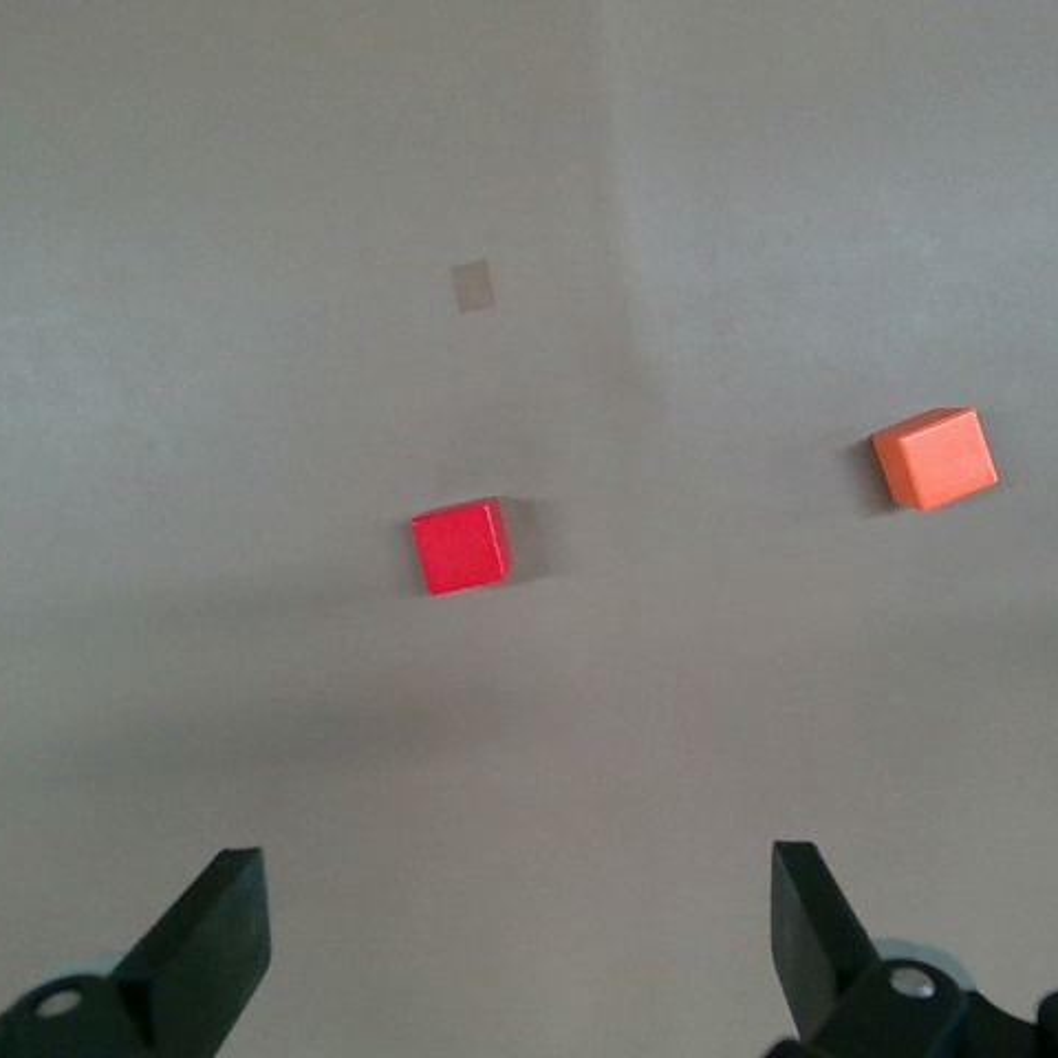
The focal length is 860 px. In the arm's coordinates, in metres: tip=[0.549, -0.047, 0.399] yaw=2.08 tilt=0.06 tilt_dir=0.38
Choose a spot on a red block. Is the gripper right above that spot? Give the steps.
Red block: pixel (461, 541)
Spot straight below the gripper: (567, 540)
Error right in the image ≈ -0.063 m
Error up in the image ≈ 0.009 m
Image right, in the arm's axes = (cos(yaw), sin(yaw)) = (cos(2.08), sin(2.08)) = (-0.487, 0.873)
Image up, in the arm's axes = (-sin(yaw), cos(yaw)) = (-0.873, -0.487)
Move = error right × image right + error up × image up = -0.063 × (-0.487, 0.873) + 0.009 × (-0.873, -0.487) = (0.023, -0.059) m
Target = tip + move = (0.549, -0.047) + (0.023, -0.059) = (0.572, -0.106) m
Distance to move = √(0.023² + (-0.059)²) = 0.063 m
Lined up (within 0.02 m)? 0.063 ≥ 0.02, so no
